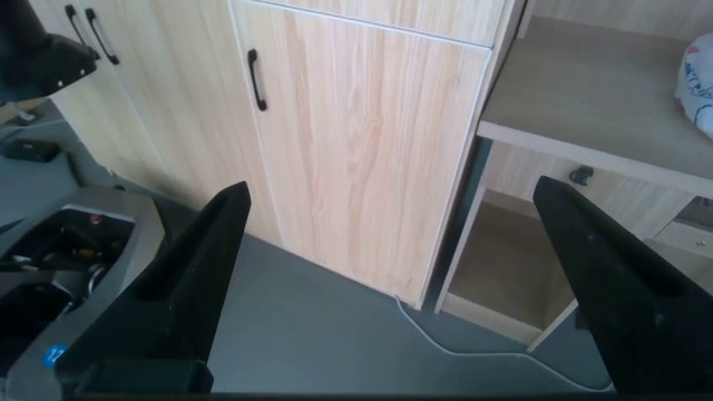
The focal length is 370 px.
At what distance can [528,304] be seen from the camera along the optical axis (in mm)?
1011

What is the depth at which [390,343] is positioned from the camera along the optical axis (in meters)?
1.06

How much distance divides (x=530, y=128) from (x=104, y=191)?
117.3cm

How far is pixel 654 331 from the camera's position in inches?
3.06

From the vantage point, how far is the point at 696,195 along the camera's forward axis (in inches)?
20.27

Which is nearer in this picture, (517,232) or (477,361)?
(477,361)

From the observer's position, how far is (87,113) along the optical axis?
3.631 feet

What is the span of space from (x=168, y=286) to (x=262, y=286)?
3.682ft

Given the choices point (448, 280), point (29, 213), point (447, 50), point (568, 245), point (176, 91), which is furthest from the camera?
point (29, 213)

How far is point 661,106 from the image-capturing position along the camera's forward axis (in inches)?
23.58

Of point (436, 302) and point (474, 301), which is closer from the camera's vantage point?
point (474, 301)

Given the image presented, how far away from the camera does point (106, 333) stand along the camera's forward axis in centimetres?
7.4

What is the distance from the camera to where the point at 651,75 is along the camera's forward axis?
657mm

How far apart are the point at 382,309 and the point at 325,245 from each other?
0.905 feet

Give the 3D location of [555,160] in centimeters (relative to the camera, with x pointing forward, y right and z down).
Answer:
(57.4, 31.5, -8.6)

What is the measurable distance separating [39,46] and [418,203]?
646mm

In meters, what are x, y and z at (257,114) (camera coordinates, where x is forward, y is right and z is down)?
(0.774, -0.209, -0.214)

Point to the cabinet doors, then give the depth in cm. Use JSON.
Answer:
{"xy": [368, 134], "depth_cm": 68.6}
